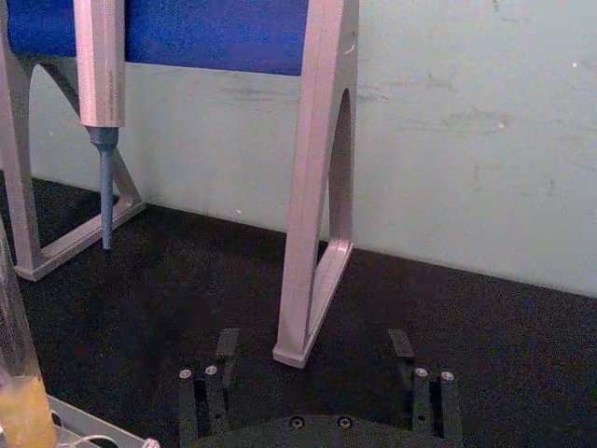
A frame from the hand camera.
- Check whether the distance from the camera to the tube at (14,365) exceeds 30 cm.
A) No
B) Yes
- A
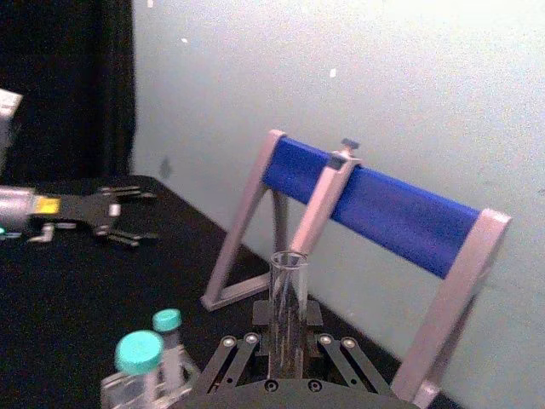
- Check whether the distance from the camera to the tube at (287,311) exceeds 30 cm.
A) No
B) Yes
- A
